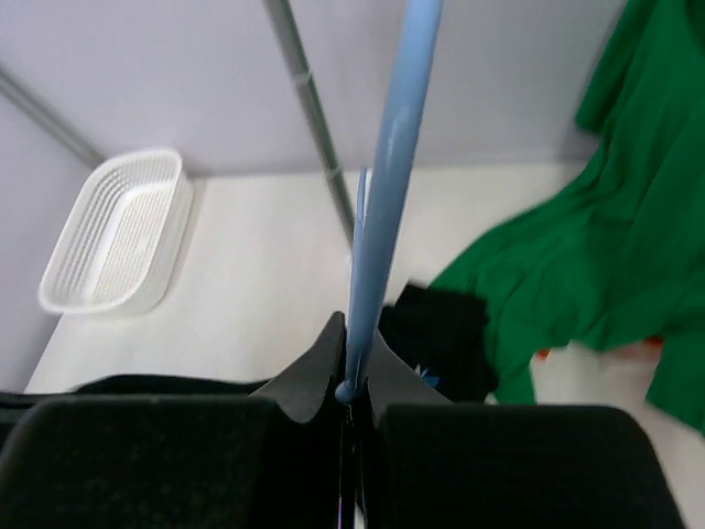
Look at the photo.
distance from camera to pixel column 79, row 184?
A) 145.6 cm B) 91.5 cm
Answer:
B
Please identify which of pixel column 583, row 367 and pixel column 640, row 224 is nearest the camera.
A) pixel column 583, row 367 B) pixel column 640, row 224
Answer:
B
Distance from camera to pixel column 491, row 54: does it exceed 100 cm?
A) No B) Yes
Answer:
A
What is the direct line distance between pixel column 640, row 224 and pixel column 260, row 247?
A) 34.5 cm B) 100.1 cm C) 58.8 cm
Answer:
C
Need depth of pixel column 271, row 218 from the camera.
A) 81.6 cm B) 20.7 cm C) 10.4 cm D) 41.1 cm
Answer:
A
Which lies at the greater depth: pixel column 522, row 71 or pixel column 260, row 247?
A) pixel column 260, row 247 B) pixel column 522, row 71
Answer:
A
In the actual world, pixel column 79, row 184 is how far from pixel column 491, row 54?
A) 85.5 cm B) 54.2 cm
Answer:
A
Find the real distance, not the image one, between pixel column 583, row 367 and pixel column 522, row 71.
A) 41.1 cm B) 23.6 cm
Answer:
A
